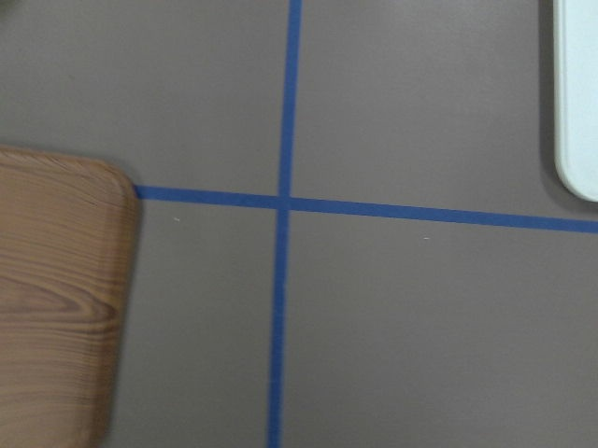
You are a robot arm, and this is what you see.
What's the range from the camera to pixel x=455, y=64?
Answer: 35.5 centimetres
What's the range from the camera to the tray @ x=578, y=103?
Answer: 35.8 centimetres
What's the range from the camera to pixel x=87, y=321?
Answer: 30.9 centimetres
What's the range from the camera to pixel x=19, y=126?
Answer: 32.2 centimetres
